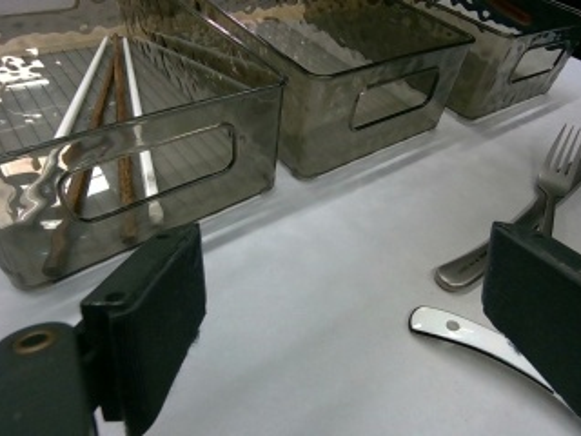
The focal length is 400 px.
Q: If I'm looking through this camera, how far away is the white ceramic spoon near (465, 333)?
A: Around 7.3 inches.
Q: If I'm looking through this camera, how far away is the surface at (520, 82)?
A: Around 13.6 inches.
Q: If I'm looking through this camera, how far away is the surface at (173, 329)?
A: Around 3.2 inches.
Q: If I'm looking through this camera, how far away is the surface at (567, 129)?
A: Around 14.0 inches.
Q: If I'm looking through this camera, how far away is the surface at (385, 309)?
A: Around 8.1 inches.
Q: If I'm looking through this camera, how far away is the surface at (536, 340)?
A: Around 3.1 inches.
